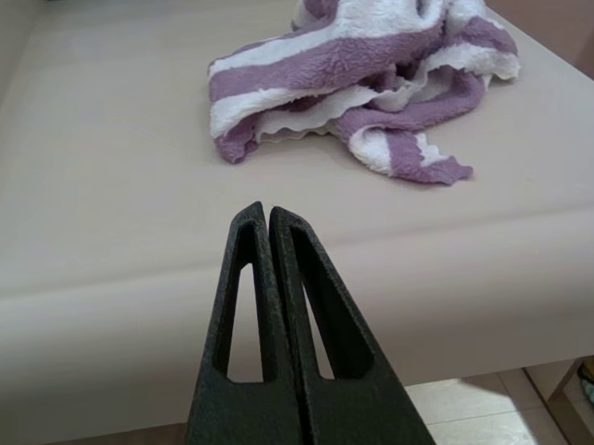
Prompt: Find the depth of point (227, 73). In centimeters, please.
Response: 28.3 centimeters

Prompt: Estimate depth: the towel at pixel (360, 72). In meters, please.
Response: 0.272 meters

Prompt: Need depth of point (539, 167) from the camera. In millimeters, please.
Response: 272 millimeters

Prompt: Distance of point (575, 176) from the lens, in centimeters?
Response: 26.7 centimeters

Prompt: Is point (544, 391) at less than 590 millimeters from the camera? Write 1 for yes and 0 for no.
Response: 0

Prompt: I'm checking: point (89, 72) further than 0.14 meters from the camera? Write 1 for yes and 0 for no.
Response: 1

